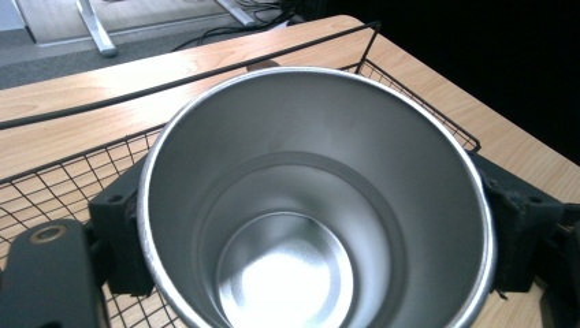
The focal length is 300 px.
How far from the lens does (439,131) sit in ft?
0.27

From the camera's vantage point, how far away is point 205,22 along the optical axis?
1.95m

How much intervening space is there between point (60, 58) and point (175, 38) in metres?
0.60

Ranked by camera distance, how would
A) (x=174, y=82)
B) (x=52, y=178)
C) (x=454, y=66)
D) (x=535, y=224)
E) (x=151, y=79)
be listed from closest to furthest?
(x=535, y=224)
(x=174, y=82)
(x=52, y=178)
(x=151, y=79)
(x=454, y=66)

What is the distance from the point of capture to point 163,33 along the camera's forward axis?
180.7cm

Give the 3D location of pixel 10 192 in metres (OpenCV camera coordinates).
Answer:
(-0.239, 0.024, 0.252)

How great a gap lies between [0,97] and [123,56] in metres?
1.53

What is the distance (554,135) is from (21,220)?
0.95 meters

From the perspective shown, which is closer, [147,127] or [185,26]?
[147,127]

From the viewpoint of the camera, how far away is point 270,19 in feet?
6.53

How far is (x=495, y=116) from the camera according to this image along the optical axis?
41.6 cm

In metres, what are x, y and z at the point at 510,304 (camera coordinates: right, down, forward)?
(0.189, 0.120, 0.253)

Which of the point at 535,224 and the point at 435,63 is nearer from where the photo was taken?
the point at 535,224

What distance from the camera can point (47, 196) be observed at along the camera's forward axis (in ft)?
0.84

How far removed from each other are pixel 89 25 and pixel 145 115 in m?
1.82

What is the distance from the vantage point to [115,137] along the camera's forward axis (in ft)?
1.00

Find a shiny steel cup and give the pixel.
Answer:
(311, 205)

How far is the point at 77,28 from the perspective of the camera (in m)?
1.66
